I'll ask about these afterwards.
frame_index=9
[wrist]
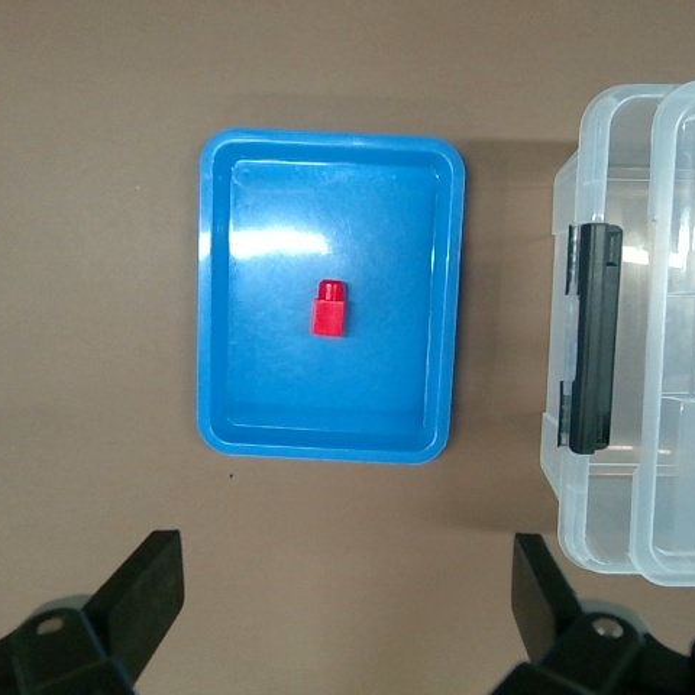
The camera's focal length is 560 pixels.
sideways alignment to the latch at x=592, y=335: Right: 17.0 cm.
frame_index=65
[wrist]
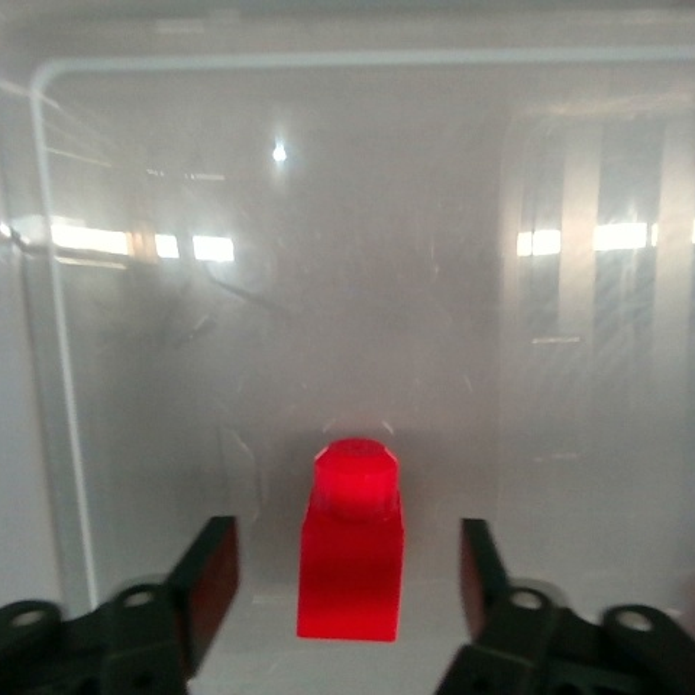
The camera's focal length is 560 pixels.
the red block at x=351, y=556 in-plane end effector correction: Right: 0.1 cm / up: 0.5 cm.
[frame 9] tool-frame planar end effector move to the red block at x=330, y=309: Left: 4.2 cm / up: 7.2 cm.
